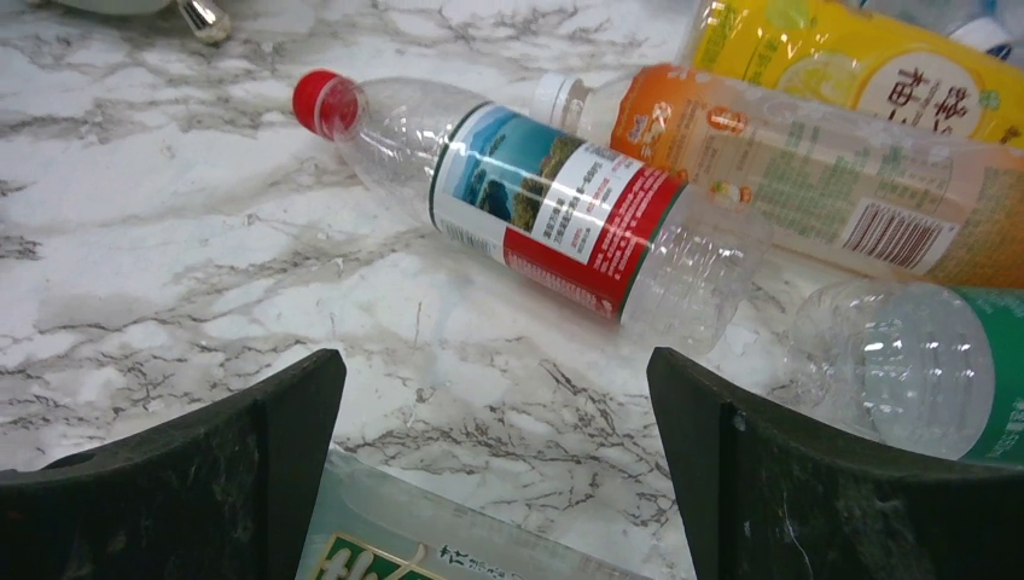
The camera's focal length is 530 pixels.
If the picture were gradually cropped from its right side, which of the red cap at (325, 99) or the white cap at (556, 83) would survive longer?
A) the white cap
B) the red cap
B
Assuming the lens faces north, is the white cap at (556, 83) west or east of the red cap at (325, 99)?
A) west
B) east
B
